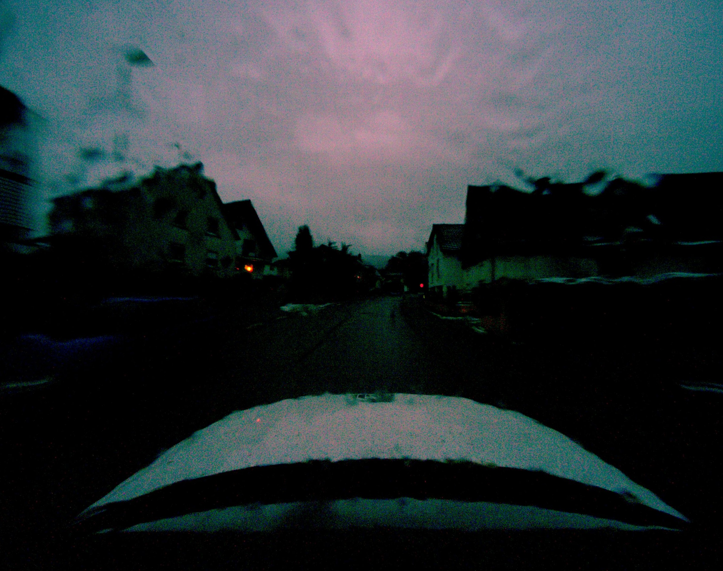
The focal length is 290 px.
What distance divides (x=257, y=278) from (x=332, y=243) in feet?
39.8

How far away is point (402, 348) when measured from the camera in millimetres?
7430

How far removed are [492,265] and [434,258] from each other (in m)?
14.9

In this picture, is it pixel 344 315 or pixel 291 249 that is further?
pixel 291 249

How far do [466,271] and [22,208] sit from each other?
24.1 meters

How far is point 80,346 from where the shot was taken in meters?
3.48

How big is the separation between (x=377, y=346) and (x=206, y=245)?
19620 mm

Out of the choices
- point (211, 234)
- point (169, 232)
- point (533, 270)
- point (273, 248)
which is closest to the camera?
point (533, 270)

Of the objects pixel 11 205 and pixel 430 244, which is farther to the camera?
pixel 430 244

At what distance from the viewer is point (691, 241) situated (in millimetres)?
13671

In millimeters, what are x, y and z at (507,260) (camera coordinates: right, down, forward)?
(9122, -1555, 17505)

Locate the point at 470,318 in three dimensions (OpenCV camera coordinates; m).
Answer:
(5.05, 1.48, 12.99)

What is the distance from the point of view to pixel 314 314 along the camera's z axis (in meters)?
16.3

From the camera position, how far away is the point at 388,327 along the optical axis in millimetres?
11191

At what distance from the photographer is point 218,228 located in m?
23.4

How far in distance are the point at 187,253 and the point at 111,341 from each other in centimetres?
1963

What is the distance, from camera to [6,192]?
5752 millimetres

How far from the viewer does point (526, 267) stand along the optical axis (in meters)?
17.3

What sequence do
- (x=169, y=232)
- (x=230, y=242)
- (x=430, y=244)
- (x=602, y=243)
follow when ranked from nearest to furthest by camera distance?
1. (x=602, y=243)
2. (x=169, y=232)
3. (x=230, y=242)
4. (x=430, y=244)

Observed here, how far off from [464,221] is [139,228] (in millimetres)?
22840

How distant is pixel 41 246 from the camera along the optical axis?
267 inches

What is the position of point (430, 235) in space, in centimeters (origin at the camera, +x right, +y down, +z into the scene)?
(803, -574, 3284)

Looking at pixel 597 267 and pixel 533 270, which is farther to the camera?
pixel 533 270
